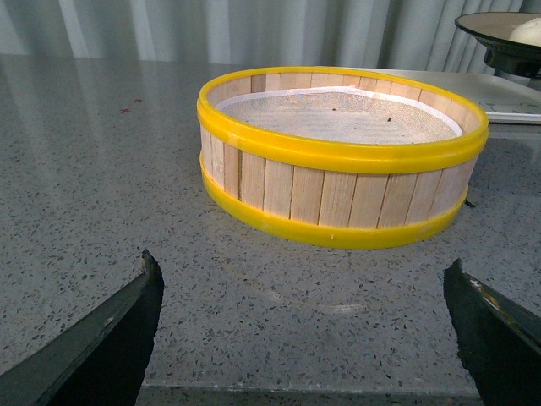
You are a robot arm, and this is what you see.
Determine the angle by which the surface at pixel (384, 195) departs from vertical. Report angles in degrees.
1
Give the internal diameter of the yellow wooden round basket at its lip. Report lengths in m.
0.22
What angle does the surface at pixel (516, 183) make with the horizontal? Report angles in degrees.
0
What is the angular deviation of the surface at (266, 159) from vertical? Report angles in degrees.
8
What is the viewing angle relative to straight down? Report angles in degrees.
58
